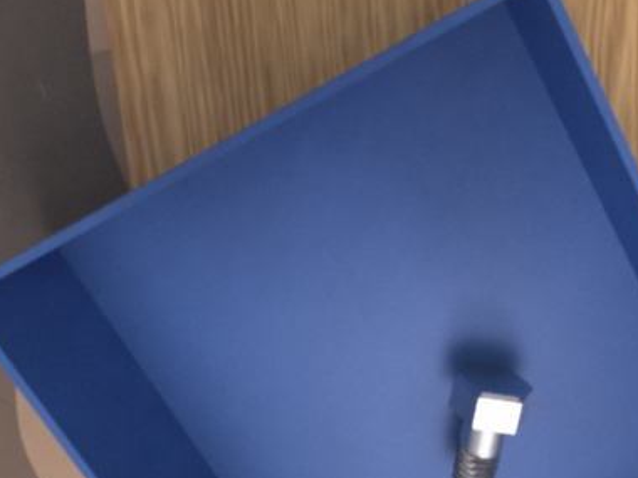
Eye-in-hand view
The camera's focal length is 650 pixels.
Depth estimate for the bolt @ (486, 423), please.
0.220 metres
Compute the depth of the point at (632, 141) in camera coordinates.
0.215 metres
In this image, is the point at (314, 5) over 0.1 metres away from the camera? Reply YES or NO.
YES
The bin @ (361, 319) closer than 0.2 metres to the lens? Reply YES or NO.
NO
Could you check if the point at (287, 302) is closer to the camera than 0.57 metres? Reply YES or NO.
YES
